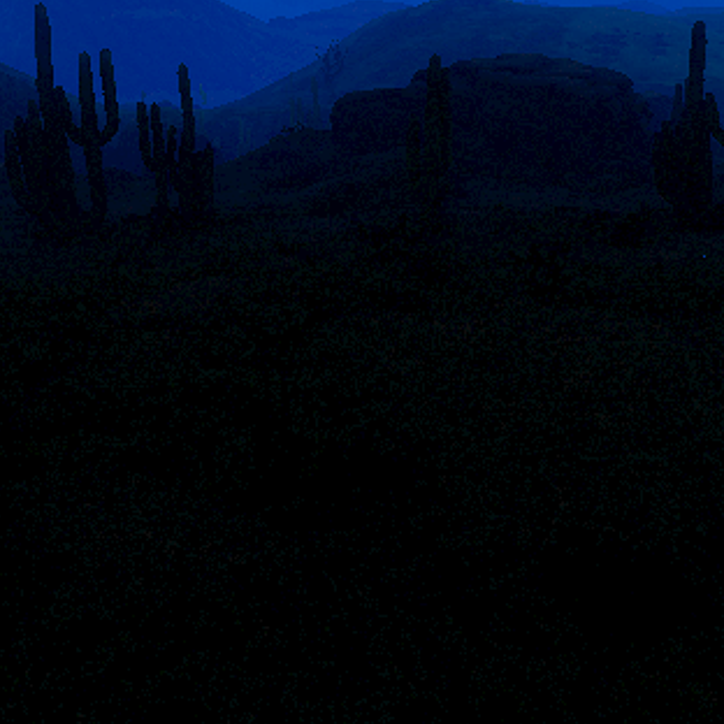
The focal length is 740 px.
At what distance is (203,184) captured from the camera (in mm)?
16652

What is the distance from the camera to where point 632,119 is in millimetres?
26908

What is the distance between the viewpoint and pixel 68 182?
56.9 ft

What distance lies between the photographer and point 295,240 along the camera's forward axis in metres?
14.1

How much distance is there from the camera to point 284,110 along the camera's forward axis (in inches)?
2591

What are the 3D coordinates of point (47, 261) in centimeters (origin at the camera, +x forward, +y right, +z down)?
(1356, -604, -189)

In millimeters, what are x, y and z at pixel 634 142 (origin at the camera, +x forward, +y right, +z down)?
(26754, 9603, -7843)

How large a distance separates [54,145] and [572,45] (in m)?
72.8

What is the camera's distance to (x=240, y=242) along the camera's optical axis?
1410cm

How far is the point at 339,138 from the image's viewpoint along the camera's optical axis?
27561 mm

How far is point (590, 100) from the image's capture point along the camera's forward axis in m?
25.4

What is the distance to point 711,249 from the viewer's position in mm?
12552

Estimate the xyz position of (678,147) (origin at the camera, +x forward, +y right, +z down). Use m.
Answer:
(14.56, 6.02, -4.16)
